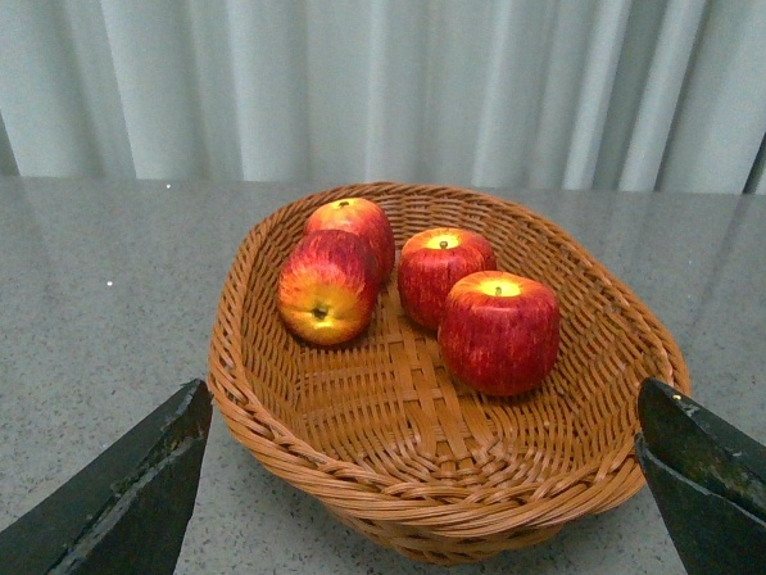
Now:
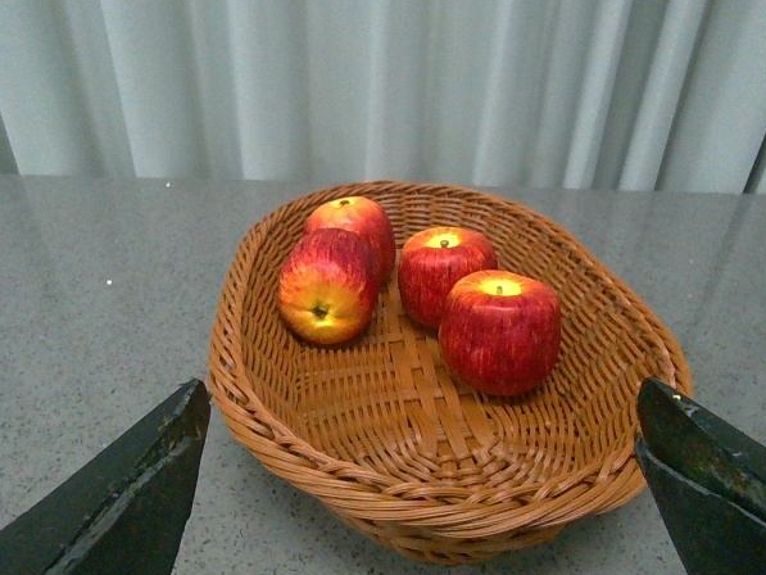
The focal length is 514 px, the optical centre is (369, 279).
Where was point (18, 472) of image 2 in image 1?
[19, 473]
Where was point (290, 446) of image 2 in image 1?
[289, 446]
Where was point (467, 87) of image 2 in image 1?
[467, 89]
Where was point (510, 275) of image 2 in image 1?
[508, 276]
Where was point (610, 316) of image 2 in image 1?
[608, 316]
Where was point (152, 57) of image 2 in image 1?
[152, 59]
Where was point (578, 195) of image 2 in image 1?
[577, 196]
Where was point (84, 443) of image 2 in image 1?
[84, 444]
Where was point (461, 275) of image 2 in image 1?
[460, 276]
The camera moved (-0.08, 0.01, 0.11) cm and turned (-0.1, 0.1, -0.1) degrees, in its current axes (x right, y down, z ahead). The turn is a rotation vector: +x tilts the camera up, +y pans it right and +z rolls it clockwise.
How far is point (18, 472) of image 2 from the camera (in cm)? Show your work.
Match in image 1: (19, 473)
Lens distortion: small
Corrected for the turn = (19, 473) rotated by (0.1, -0.1, 0.1) degrees = (18, 472)
Disparity in x = 18 - 18 = 0 px, too small to triangulate
Depth by eye ~ 26.5 cm
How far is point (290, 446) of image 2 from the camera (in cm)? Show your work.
Match in image 1: (289, 446)
Lens distortion: small
Corrected for the turn = (289, 446) rotated by (0.1, -0.1, 0.1) degrees = (288, 445)
Disparity in x = 288 - 290 = -2 px, too small to triangulate
Depth by eye ~ 19.4 cm
